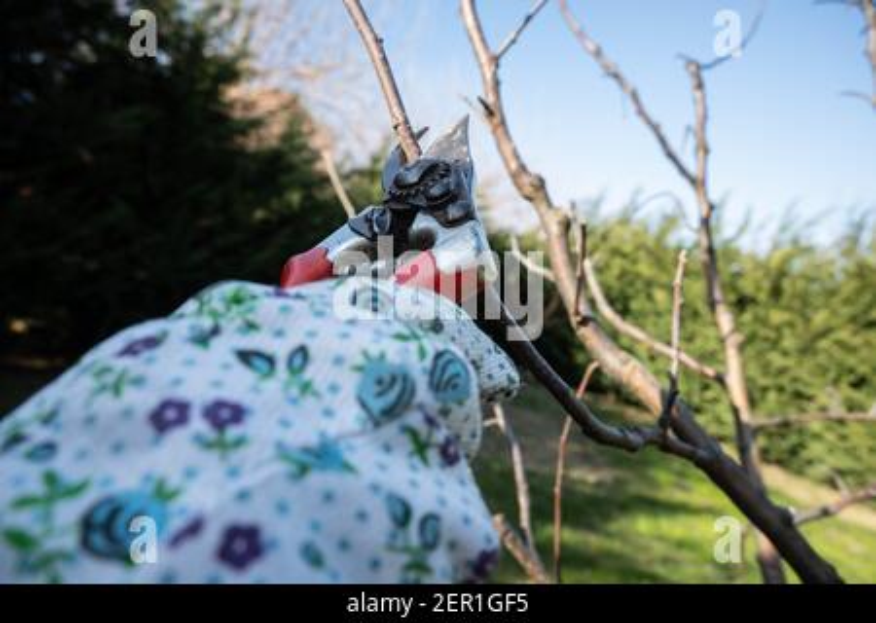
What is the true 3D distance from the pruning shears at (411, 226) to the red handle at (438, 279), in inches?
2.4 inches

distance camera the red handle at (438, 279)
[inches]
20.1 inches

